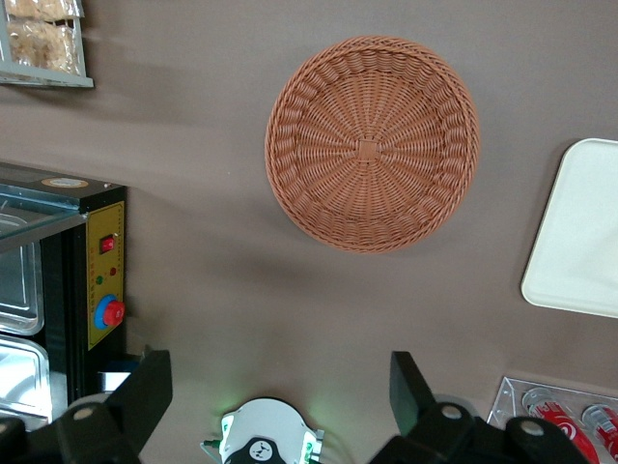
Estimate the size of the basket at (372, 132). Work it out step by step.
True size ≈ 29.0 cm
Edge pixels: (372, 36), (372, 252)
Size in pixels = 252 - 36 = 216 px
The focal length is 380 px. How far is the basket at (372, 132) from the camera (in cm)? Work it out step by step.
Distance from the camera = focal length · true size / size in pixels = 380 · 29.0 / 216 = 51.0 cm
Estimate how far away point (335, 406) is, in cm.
71.0
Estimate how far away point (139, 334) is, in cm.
70.8
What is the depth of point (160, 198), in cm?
62.6
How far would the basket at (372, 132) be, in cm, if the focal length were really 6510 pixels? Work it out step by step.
Distance from the camera = focal length · true size / size in pixels = 6510 · 29.0 / 216 = 874.0 cm
